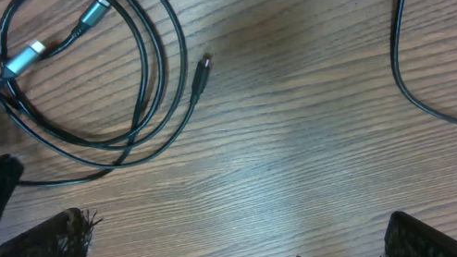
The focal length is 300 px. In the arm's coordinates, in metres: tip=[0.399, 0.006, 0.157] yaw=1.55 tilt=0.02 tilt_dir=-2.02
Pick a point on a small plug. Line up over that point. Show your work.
Small plug: pixel (17, 66)
Where the gripper would land: (246, 76)
Error right in the image ≈ -0.184 m
Error up in the image ≈ 0.008 m
Image right, in the arm's axes = (cos(yaw), sin(yaw)) = (cos(1.55), sin(1.55)) = (0.021, 1.000)
Image up, in the arm's axes = (-sin(yaw), cos(yaw)) = (-1.000, 0.021)
Move = error right × image right + error up × image up = -0.184 × (0.021, 1.000) + 0.008 × (-1.000, 0.021) = (-0.012, -0.184) m
Goal = tip + move = (0.399, 0.006) + (-0.012, -0.184) = (0.387, -0.178) m
Length of the move = √((-0.012)² + (-0.184)²) = 0.184 m
Lined up before the move (within 0.02 m)? 0.184 ≥ 0.02, so no
